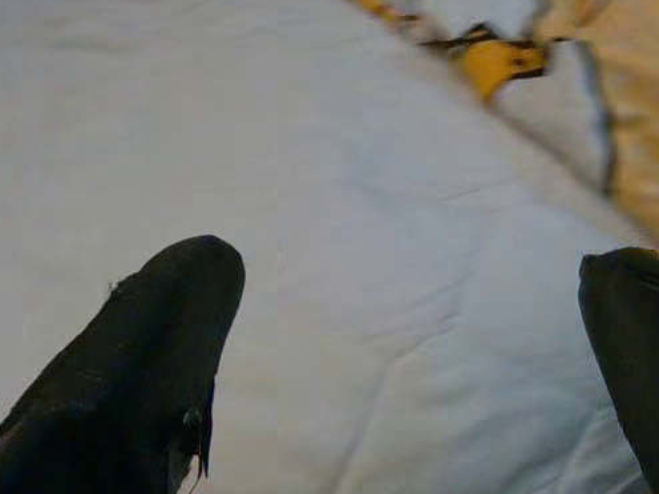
Q: Let me check the distance from the white sheet at pixel column 271, row 175 to pixel column 449, row 478. (in m) A rough figure will do. Reply in plain English.
A: The white sheet at pixel column 271, row 175 and pixel column 449, row 478 are 0.24 m apart.
Q: What's the length of the vector from pixel column 411, row 462 to pixel column 69, row 352? (in m) A rough figure will do. Reply in plain English.
A: Pixel column 69, row 352 lies at a distance from pixel column 411, row 462 of about 0.23 m.
Q: Okay, pixel column 122, row 392 versus pixel column 423, row 392: which one's closer to the camera? Reply in plain English.
A: For pixel column 122, row 392 versus pixel column 423, row 392, closer to the camera is pixel column 122, row 392.
Q: How far does the white sheet at pixel column 271, row 175 lie from the point of view of this shot? (in m) A rough figure will do. Reply in plain English.
A: The white sheet at pixel column 271, row 175 lies at roughly 0.40 m from the camera.
Q: how far apart pixel column 423, row 392 and pixel column 122, row 392
(in m) A rough figure will do. Reply in plain English.
A: The 3D distance between pixel column 423, row 392 and pixel column 122, row 392 comes to 0.24 m.
Q: What distance separates pixel column 579, row 73 from pixel column 618, row 361? (in m) A rough figure will do. Reply in plain English.
A: From pixel column 579, row 73 to pixel column 618, row 361 it is 0.30 m.
Q: Checking: how far is pixel column 579, row 73 from my camera right now? (in m) A rough figure will do. Reply in plain English.
A: In camera coordinates, pixel column 579, row 73 has a depth of 0.33 m.
